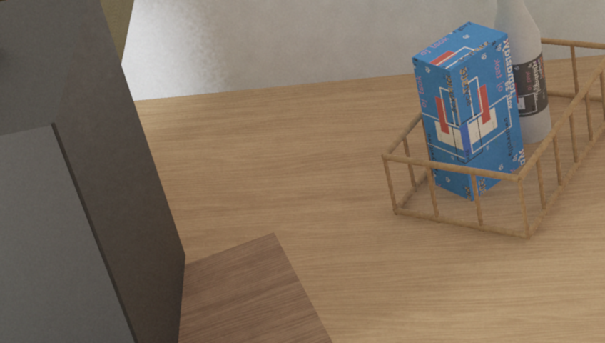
The box near 469,106 — depth?
Answer:
Around 141 cm.
Where along the depth axis is pixel 533,211, counting from the camera?
Answer:
Around 143 cm.
Need the closer of pixel 119,18 and pixel 548,60 to the camera.
Answer:
Pixel 119,18.
Determine the additional camera distance of pixel 311,6 over pixel 145,264.
Answer:
Around 43 cm.
